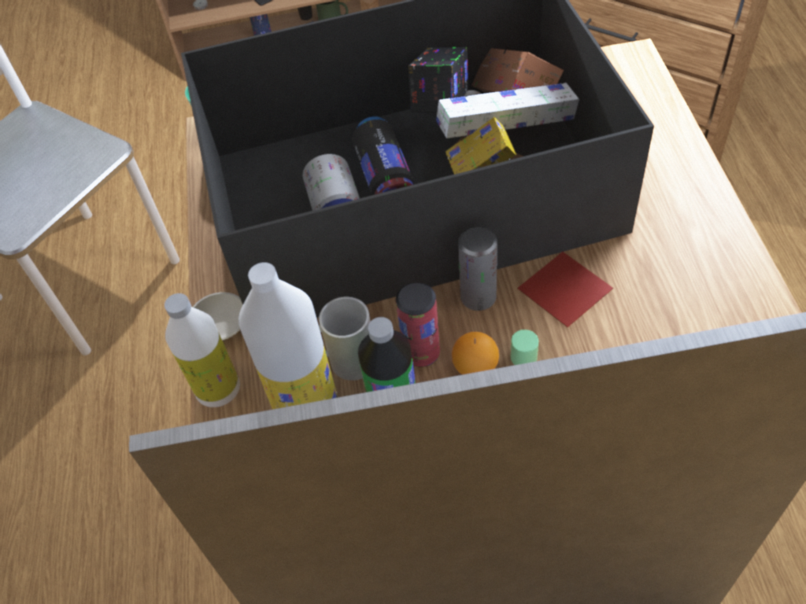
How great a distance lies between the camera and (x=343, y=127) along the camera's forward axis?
152.8 centimetres

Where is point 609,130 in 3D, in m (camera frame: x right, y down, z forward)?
(0.313, -0.259, 1.306)

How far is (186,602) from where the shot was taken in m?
2.00

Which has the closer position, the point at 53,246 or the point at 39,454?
the point at 39,454

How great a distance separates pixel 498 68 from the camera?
4.645ft

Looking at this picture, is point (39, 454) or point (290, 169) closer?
point (290, 169)

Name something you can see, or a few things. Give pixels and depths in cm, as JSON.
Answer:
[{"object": "jar", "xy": [381, 156], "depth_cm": 133.6}, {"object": "box", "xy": [514, 71], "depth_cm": 134.4}]

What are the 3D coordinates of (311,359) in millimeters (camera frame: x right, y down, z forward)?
(-110, 69, 1031)

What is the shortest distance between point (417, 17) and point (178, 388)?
1.34 meters

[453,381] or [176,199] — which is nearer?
[453,381]

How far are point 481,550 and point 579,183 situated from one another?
1.912ft

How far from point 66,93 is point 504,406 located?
2.69 meters

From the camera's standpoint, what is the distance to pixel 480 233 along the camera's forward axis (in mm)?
1184

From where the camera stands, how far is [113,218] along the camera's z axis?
275.3cm

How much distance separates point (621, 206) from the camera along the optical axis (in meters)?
1.28

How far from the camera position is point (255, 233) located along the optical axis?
43.87 inches

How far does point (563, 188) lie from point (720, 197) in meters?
0.32

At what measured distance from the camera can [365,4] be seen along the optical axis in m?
3.25
